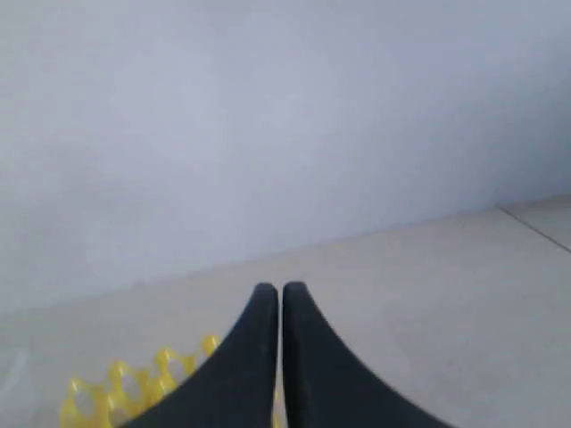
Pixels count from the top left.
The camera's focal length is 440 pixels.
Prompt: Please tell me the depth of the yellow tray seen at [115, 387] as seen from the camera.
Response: 450 millimetres

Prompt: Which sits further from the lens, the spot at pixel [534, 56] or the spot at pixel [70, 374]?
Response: The spot at pixel [534, 56]

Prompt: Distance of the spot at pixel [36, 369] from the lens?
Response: 563 millimetres

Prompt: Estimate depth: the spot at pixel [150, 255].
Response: 707 millimetres

